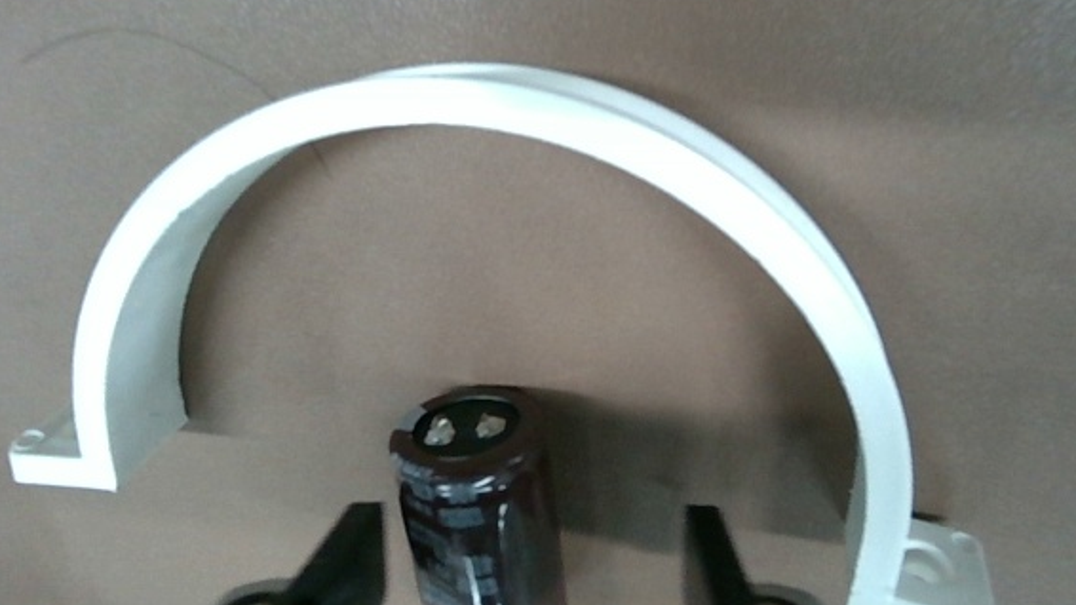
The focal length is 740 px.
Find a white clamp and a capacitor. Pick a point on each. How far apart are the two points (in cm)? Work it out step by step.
White clamp: at (535, 126), depth ≈ 10.7 cm
Capacitor: at (478, 537), depth ≈ 13.5 cm
Difference across the image ≈ 7.1 cm
Depth difference = 13.5 - 10.7 = 2.8 cm
Total distance = √(difference across the image² + depth difference²) = √(7.1² + 2.8²) = 7.6 cm
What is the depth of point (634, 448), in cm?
15.6
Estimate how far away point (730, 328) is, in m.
0.14
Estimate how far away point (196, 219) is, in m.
0.13
